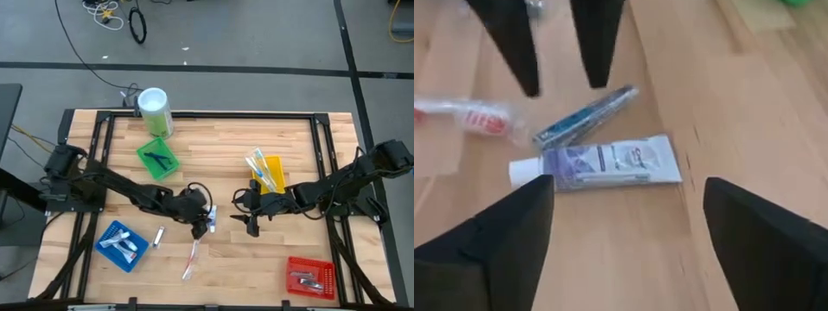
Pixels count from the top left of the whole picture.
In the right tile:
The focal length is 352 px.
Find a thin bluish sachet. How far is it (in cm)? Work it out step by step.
Location: (585, 116)
Edge pixels: (537, 147), (637, 94)
Size in pixels = sqrt((637 - 537)^2 + (147 - 94)^2) = 113 px
True size ≈ 8.1 cm
Distance from the camera = focal length * true size / size in pixels = 352 * 8.1 / 113 = 25.2 cm
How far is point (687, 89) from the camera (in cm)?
25.9
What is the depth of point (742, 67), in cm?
27.0
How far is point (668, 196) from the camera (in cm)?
20.9
